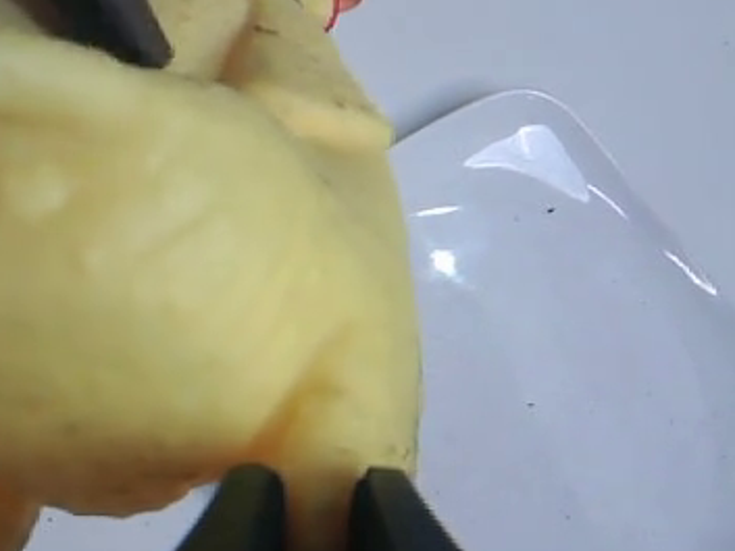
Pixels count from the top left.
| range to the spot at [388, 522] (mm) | 99 |
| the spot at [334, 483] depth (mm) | 114 |
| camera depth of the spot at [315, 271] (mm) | 127 |
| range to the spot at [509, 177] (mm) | 486 |
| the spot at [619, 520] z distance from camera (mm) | 442 |
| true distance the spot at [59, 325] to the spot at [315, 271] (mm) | 32 |
